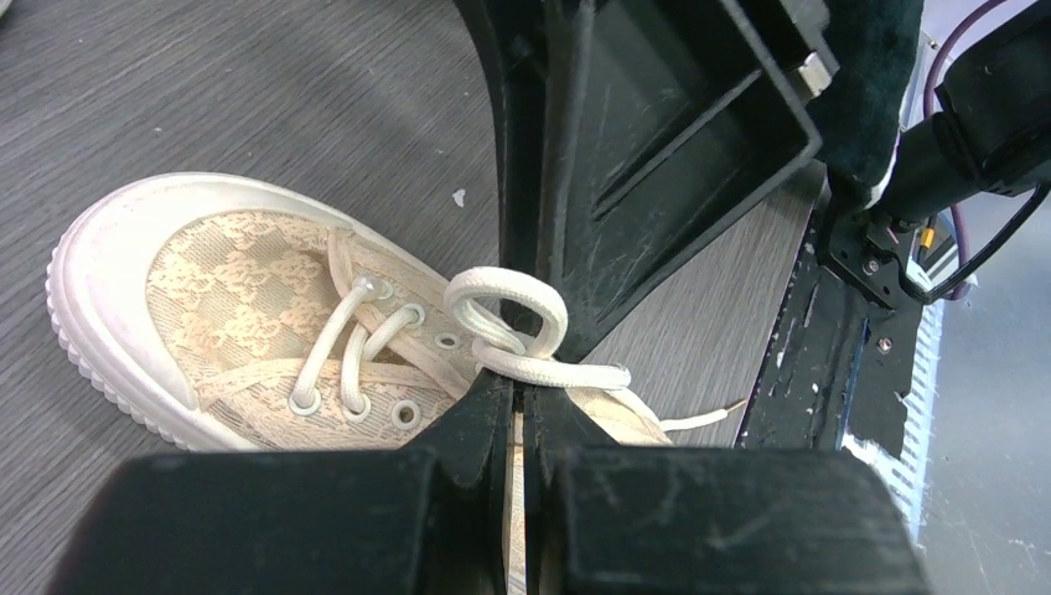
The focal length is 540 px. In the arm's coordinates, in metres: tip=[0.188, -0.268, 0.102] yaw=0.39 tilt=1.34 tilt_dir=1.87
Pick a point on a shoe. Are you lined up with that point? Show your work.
Shoe: at (264, 331)
Spot straight below the gripper: (516, 365)
Offset right in the image ≈ -0.071 m
Offset up in the image ≈ 0.019 m
Image right, in the arm's axes = (cos(yaw), sin(yaw)) = (cos(0.39), sin(0.39)) = (0.925, 0.380)
Image up, in the arm's axes = (-sin(yaw), cos(yaw)) = (-0.380, 0.925)
Move = offset right × image right + offset up × image up = -0.071 × (0.925, 0.380) + 0.019 × (-0.380, 0.925) = (-0.073, -0.009) m
Target = tip + move = (0.188, -0.268) + (-0.073, -0.009) = (0.115, -0.277) m
Length of the move = √((-0.073)² + (-0.009)²) = 0.074 m
Lined up (within 0.02 m)? 0.074 ≥ 0.02, so no
